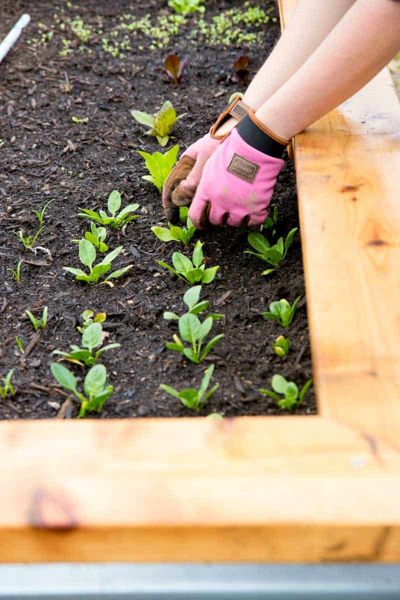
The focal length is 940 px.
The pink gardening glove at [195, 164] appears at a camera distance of four feet.
